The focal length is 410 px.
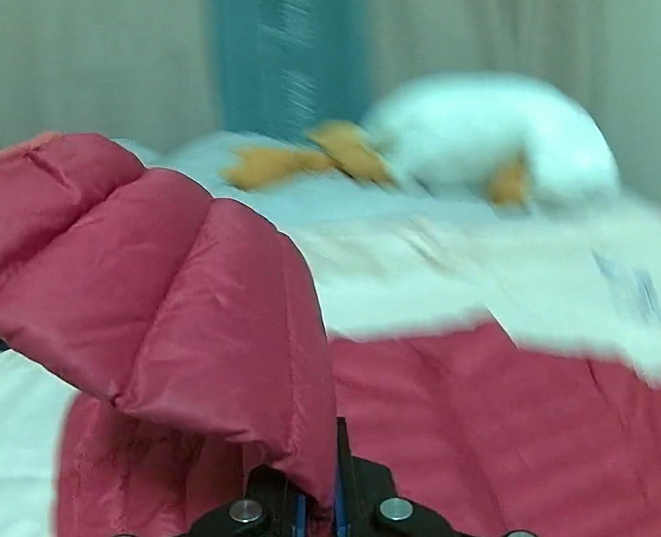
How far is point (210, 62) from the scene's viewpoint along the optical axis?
1.07m

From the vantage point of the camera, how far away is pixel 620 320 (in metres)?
0.46

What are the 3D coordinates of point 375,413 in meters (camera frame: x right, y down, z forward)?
(0.038, 0.120, 0.321)

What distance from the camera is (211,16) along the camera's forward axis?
99.9 cm

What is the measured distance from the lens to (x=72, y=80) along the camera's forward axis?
1011 mm

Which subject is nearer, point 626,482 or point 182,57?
point 626,482

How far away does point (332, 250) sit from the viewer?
0.56 meters

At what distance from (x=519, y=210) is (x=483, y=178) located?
0.287ft

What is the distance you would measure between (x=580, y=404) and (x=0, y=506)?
0.56 m

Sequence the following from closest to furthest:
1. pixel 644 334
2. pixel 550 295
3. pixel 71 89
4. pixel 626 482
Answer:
1. pixel 626 482
2. pixel 644 334
3. pixel 550 295
4. pixel 71 89

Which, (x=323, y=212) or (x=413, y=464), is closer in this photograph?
(x=413, y=464)

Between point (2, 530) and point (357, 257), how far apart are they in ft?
1.75

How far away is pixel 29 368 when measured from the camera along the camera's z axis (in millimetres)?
423

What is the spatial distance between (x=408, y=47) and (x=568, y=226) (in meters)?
0.81

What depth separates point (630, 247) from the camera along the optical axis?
0.60 metres

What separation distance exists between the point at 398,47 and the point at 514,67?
1.319 feet

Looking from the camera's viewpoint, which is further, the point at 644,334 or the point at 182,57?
the point at 182,57

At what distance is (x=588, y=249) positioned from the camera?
604 mm

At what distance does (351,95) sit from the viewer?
118.5 centimetres

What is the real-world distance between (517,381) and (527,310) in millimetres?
175

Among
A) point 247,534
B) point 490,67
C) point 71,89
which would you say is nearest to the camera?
point 247,534

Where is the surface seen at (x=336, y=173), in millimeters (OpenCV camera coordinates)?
(14, -201, 846)

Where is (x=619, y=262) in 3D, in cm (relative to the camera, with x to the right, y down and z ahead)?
(51.0, -3.0, 58.8)
